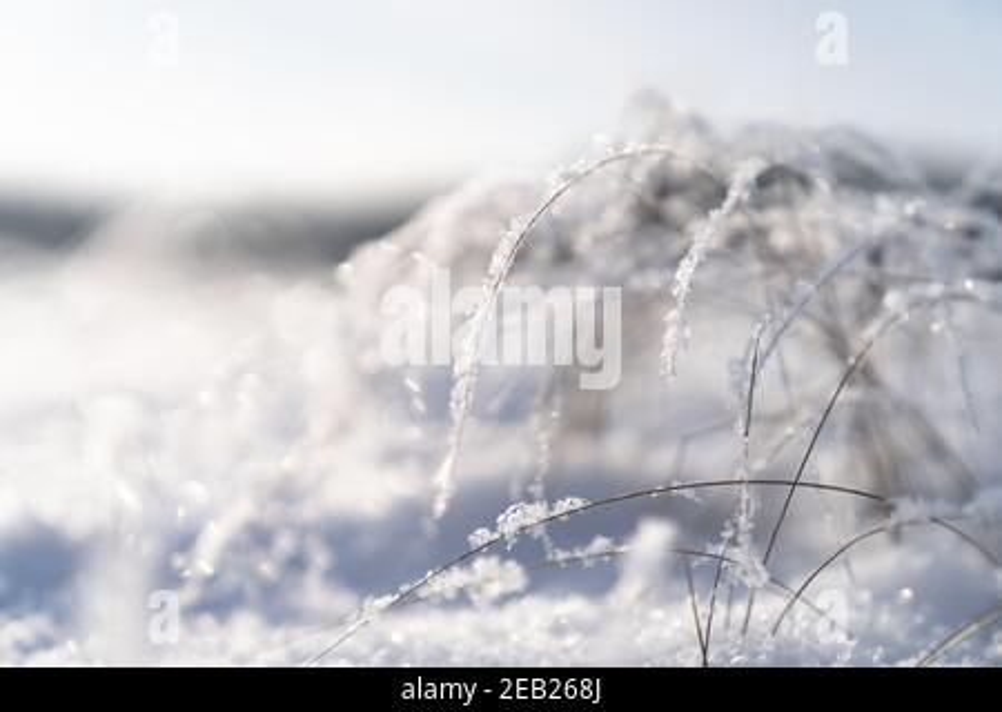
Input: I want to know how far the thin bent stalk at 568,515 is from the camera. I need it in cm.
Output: 51.5 cm
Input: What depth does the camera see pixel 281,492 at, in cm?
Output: 71.3 cm
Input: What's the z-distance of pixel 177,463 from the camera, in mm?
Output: 724 mm
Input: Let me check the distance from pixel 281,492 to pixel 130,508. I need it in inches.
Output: 2.4 in
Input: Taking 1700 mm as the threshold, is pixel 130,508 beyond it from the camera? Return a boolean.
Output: false
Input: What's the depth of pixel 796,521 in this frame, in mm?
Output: 703 mm
